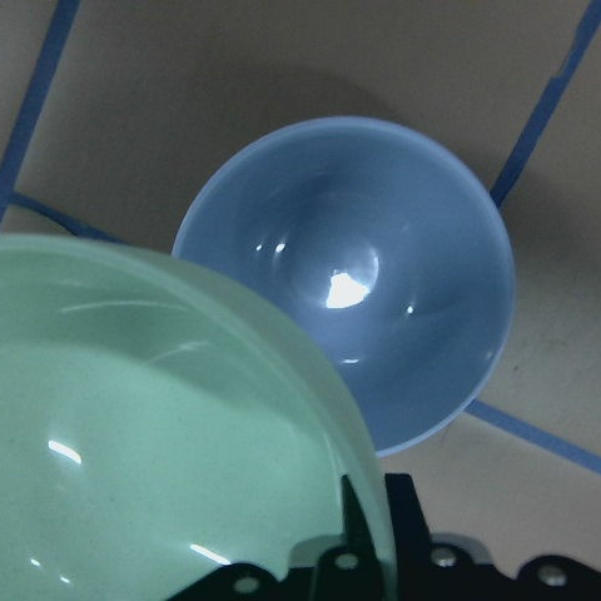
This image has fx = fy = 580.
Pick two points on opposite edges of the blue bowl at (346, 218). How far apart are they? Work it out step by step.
True size ~ 14.5 cm
Edges: (250, 144), (489, 375)
Size in pixels = sqrt((489 - 250)**2 + (375 - 144)**2) = 332 px
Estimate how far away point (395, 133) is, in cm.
23.7
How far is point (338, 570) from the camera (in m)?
0.110
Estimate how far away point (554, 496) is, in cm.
35.9
